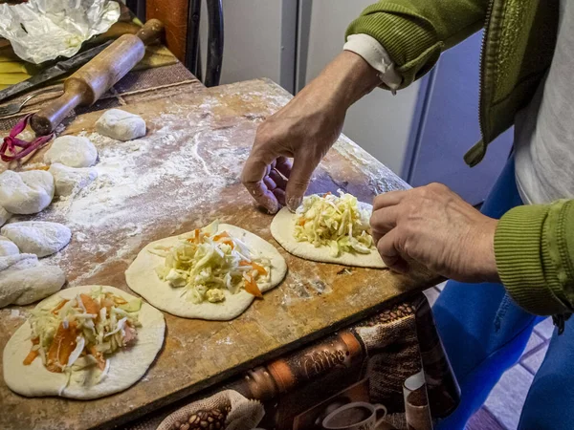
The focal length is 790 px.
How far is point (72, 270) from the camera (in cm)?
76.6
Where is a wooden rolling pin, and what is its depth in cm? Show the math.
Pixel: (97, 76)
Opposite edges: (33, 130), (161, 22)
Apparent span = sqrt((161 - 33)**2 + (130 - 22)**2) = 167 px
True span ~ 21.6 cm
Distance = focal length * true span / apparent span = 790 * 21.6 / 167 = 102.2 cm
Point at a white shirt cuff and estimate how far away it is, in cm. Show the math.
Pixel: (375, 58)
Opposite edges: (351, 34), (400, 84)
Apparent span = sqrt((400 - 351)**2 + (84 - 34)**2) = 70 px
True span ~ 6.9 cm
Distance = focal length * true span / apparent span = 790 * 6.9 / 70 = 77.9 cm
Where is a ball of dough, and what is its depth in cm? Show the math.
Pixel: (72, 152)
Opposite edges: (46, 151), (97, 153)
Apparent span = sqrt((97 - 46)**2 + (153 - 151)**2) = 51 px
True span ~ 5.8 cm
Distance = focal length * true span / apparent span = 790 * 5.8 / 51 = 89.8 cm
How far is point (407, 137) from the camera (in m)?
1.28
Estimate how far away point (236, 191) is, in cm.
87.6
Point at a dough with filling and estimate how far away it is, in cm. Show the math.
Pixel: (76, 387)
Opposite edges: (5, 376), (162, 339)
Apparent span = sqrt((162 - 5)**2 + (376 - 339)**2) = 161 px
True span ~ 13.6 cm
Distance = focal length * true span / apparent span = 790 * 13.6 / 161 = 66.7 cm
